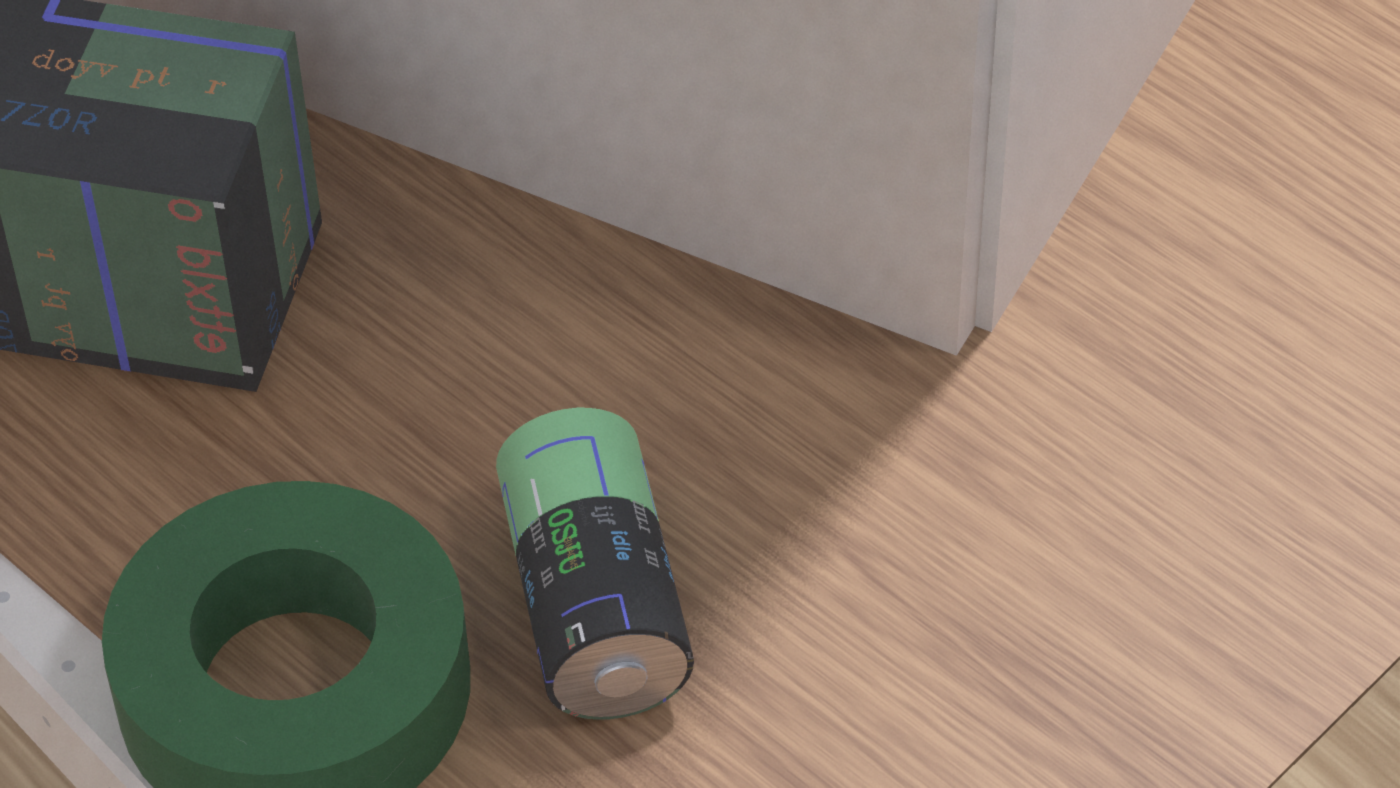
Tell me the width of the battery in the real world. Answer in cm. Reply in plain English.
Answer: Maybe 2.5cm.
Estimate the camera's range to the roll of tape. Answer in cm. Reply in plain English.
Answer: The camera is 62.3cm from the roll of tape.
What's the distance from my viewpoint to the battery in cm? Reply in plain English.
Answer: Estimated at 60.7cm.
